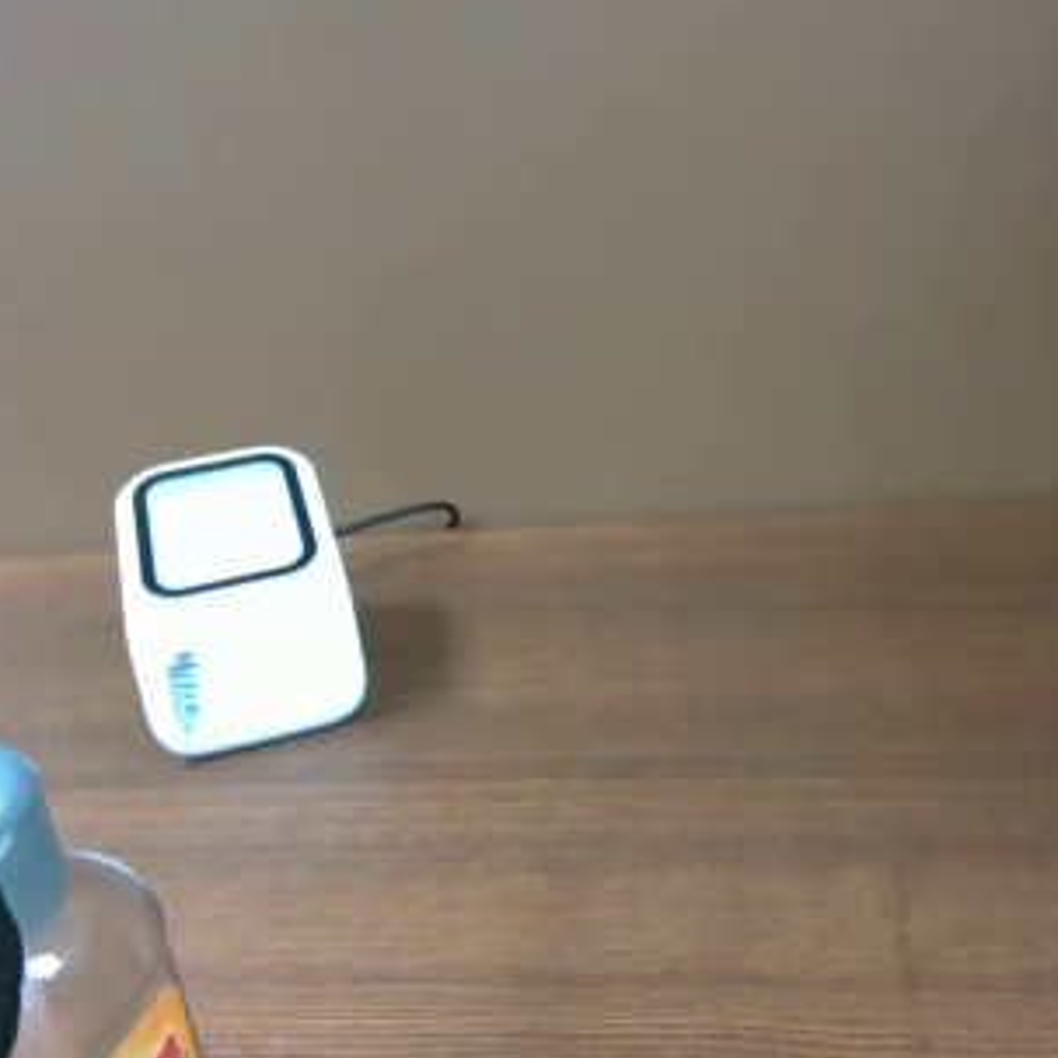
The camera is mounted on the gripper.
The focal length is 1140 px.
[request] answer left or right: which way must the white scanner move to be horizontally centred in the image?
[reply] Right.
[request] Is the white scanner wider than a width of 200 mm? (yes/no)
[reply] No.
